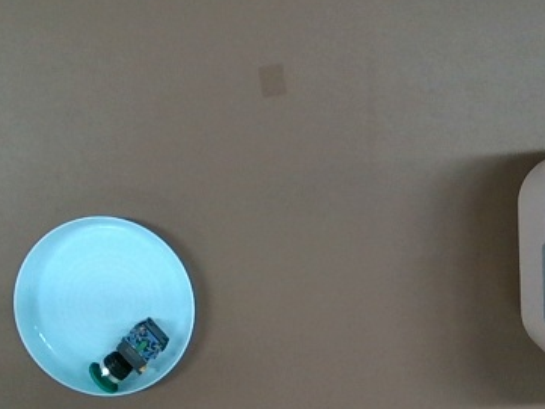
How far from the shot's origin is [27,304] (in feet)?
1.940

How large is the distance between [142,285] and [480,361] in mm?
355

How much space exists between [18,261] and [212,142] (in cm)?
23.7

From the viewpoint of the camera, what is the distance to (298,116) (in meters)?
0.586

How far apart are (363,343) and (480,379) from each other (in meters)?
0.127

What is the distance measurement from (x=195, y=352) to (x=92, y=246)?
151 mm

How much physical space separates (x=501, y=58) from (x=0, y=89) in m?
0.496

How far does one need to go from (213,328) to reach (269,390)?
0.087m

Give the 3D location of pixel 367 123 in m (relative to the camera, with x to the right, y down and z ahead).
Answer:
(0.093, -0.079, 0.584)

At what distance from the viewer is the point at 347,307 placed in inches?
23.30

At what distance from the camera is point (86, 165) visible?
594 mm

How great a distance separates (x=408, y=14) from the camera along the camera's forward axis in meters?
0.579

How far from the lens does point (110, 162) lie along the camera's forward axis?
1.944ft

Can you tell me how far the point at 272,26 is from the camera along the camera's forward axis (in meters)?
0.583

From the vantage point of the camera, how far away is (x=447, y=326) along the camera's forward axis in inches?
23.22

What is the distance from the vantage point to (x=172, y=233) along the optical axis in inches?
23.38

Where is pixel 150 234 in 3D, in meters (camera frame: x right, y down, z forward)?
(-0.121, 0.030, 0.577)

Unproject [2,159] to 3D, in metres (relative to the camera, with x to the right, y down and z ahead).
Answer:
(-0.276, -0.046, 0.596)
